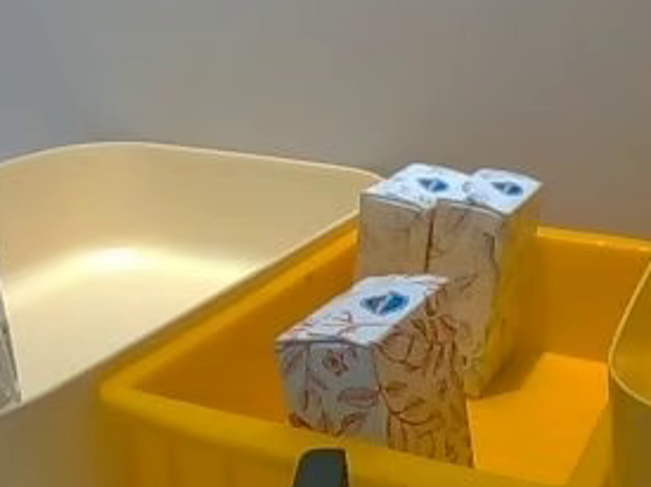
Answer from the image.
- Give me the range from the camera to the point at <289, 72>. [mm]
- 585 mm
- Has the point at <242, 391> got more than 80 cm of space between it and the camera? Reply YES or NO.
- NO
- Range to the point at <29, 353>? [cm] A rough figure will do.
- 54 cm
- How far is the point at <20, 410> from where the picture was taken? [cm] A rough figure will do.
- 32 cm
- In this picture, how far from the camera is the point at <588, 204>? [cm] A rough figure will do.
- 51 cm
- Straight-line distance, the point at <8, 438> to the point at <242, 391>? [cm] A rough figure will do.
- 11 cm
